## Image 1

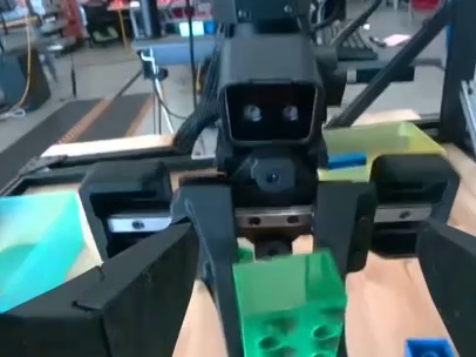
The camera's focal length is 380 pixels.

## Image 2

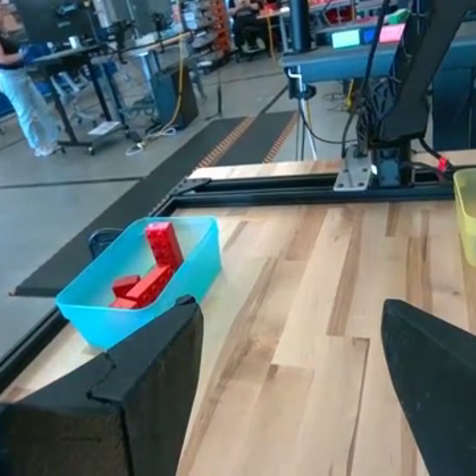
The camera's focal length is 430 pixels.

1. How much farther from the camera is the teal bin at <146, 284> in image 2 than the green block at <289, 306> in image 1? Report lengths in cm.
39.1cm.
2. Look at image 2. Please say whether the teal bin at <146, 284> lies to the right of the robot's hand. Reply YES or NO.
NO.
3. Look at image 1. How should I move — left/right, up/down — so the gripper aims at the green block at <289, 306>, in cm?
Left 0.6cm, down 2.1cm.
